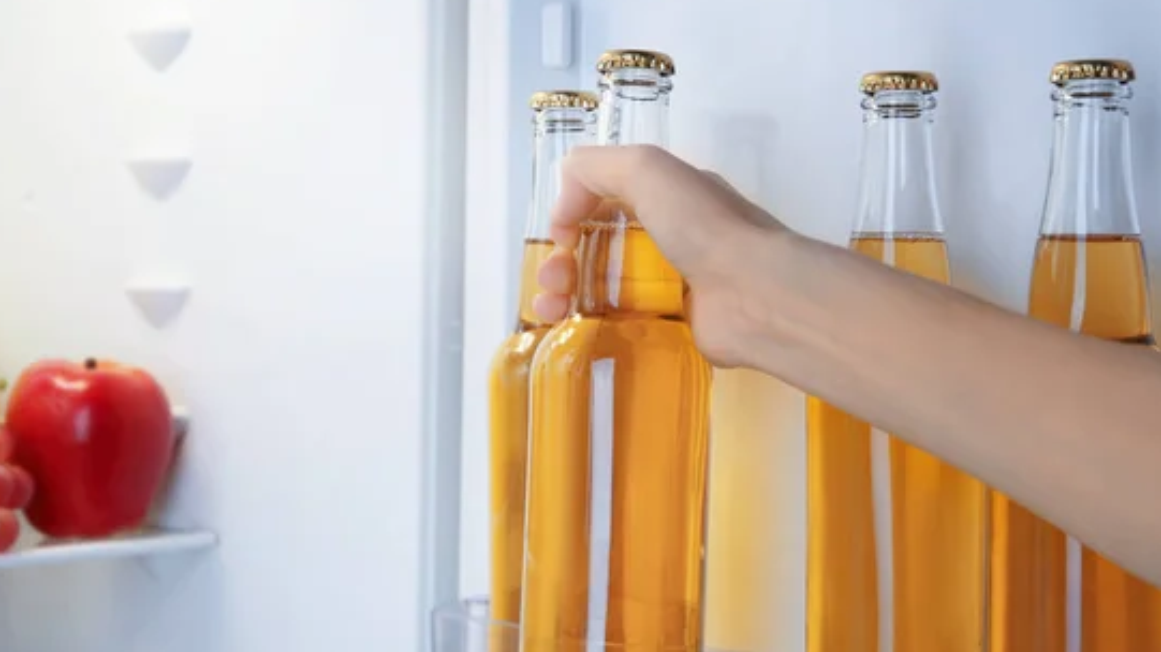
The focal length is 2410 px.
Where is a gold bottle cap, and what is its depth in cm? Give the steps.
Position in the image: (1093, 71)
Edge pixels: (1052, 71), (1134, 69)
Size in the image = √((1134 − 1052)² + (71 − 69)²) = 82 px
Physical size ≈ 2.9 cm
Distance = focal length × physical size / size in the image = 2410 × 2.9 / 82 = 85.2 cm
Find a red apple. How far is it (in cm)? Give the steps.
Position in the image: (89, 445)
Edge pixels: (76, 363), (104, 535)
Size in the image = √((104 − 76)² + (535 − 363)²) = 174 px
Physical size ≈ 8.6 cm
Distance = focal length × physical size / size in the image = 2410 × 8.6 / 174 = 119.1 cm
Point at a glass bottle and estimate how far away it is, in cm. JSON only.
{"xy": [614, 496], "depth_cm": 88.0}
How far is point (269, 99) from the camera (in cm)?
118.2
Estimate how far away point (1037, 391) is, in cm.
76.0
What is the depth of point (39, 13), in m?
1.306
